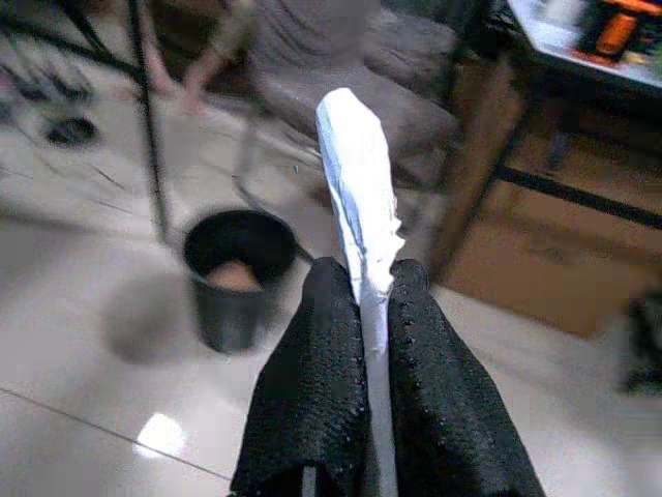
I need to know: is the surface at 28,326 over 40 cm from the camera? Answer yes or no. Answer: Yes.
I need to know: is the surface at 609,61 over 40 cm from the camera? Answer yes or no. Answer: Yes.
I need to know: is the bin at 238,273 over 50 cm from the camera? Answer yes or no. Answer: Yes.
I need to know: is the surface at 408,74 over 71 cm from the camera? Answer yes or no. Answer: Yes.
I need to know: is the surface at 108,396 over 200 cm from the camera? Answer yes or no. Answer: No.
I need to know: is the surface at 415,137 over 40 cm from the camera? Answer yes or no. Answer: Yes.
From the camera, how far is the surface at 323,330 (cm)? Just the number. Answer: 6.6
